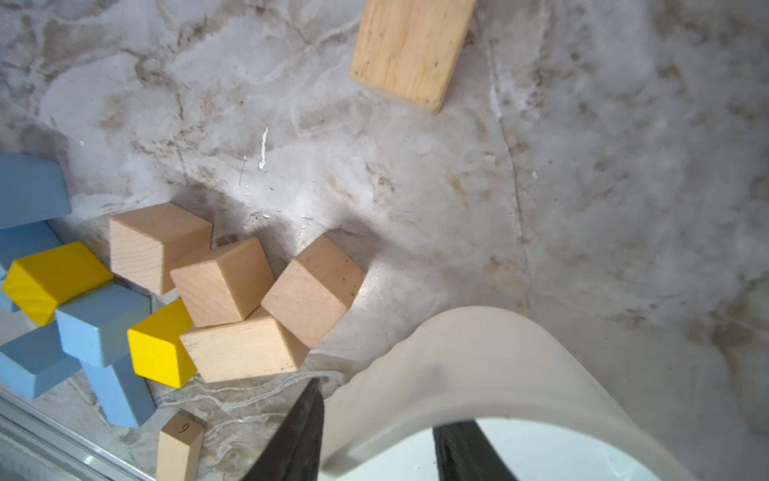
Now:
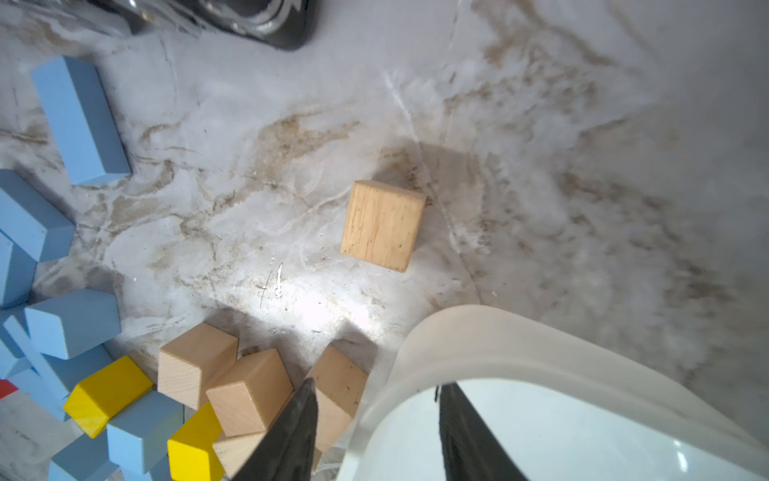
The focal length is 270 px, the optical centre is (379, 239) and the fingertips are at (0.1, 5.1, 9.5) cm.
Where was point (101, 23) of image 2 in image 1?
out of view
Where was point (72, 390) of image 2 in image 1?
[9, 268]
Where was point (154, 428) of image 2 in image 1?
[113, 319]
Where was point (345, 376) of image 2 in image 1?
[340, 268]
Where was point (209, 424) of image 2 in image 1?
[178, 318]
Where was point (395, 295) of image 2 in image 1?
[409, 173]
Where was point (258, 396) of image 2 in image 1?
[233, 280]
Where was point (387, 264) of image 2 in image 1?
[414, 94]
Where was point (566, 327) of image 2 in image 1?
[616, 222]
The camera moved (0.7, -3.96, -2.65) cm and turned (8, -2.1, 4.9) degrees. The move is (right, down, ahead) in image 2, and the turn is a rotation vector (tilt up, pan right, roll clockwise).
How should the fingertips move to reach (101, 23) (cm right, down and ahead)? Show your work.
Match in image 1: out of view, so can't triangulate
Estimated depth ≈ 12.6 cm
Right of the camera ≈ -13.0 cm
Down from the camera ≈ -9.4 cm
Offset = (right, down, depth) − fingertips = (-13.0, -9.4, 12.6) − (0.1, 5.1, 9.5) = (-13.1, -14.5, 3.1) cm
Is that point where the fingertips would close? no
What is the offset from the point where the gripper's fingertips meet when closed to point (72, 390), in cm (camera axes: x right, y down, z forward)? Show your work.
Match in image 1: (9, 268)
Lens distortion: small, but non-square pixels can throw off triangulation
Estimated depth ≈ 18.3 cm
Right of the camera ≈ -20.9 cm
Down from the camera ≈ 9.6 cm
Offset = (right, down, depth) − fingertips = (-20.9, 9.6, 18.3) − (0.1, 5.1, 9.5) = (-21.0, 4.5, 8.8) cm
Is that point where the fingertips would close? no
